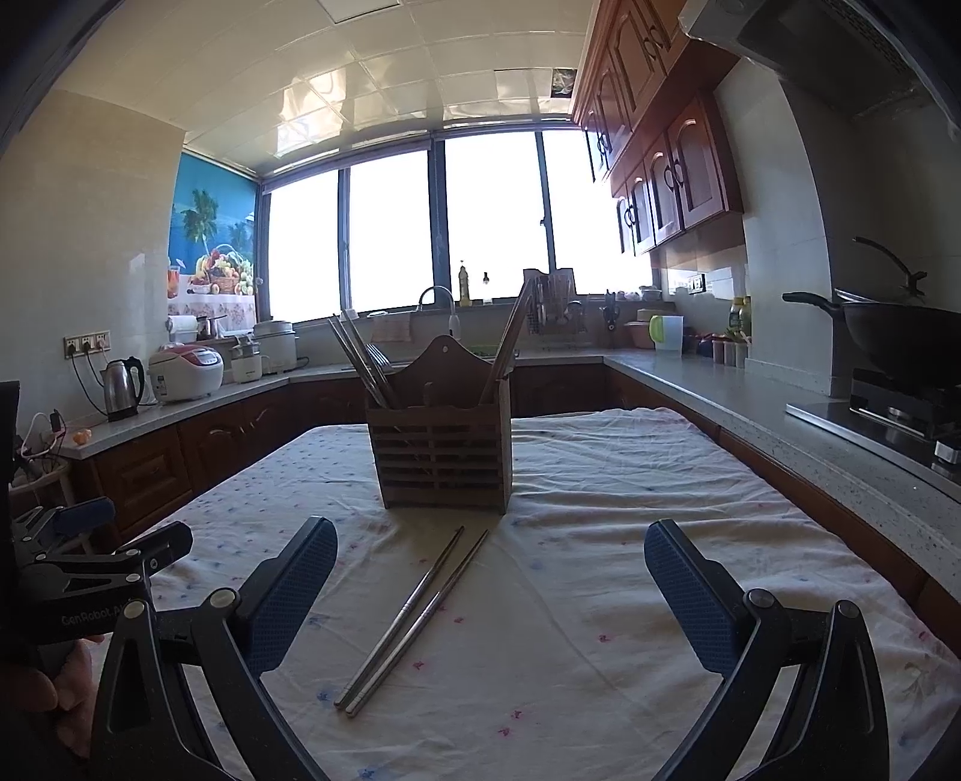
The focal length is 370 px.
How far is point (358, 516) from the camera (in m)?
0.375
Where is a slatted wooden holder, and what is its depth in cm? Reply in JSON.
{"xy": [442, 451], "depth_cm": 37.3}
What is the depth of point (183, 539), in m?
0.136
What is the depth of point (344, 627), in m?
0.213
